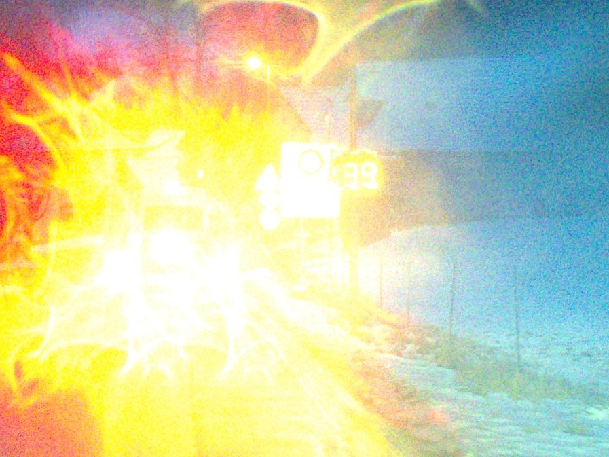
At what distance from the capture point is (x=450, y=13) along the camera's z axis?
5010 centimetres

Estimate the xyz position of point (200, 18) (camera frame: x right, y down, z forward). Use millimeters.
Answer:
(-2241, -4483, 50150)

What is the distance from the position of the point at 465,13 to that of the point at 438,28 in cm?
69

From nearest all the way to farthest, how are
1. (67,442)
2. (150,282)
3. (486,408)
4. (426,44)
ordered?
(67,442) → (486,408) → (150,282) → (426,44)

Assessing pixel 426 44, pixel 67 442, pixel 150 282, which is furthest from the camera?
pixel 426 44

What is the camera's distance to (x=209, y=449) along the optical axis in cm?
1519

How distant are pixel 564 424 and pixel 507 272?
108 ft

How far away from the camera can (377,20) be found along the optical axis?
50129 mm

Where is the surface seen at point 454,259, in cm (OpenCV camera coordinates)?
(323, 66, 5027)

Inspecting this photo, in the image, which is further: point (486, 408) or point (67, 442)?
point (486, 408)

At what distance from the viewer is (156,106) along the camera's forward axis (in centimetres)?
5036

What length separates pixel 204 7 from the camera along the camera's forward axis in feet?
164

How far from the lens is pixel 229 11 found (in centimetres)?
5005

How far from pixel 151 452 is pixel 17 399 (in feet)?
16.1

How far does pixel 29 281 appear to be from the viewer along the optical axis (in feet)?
96.8

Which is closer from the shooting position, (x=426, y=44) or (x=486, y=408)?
(x=486, y=408)

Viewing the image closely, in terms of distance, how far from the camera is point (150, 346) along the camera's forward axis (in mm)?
29525

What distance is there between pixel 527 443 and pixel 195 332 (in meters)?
14.9

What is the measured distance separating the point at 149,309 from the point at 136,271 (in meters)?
0.51

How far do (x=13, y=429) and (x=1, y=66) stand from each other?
54.9 metres

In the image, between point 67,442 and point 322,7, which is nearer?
point 67,442

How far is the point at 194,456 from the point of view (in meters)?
14.9

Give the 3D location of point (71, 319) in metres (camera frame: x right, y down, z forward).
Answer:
(-2.95, 1.14, 29.38)
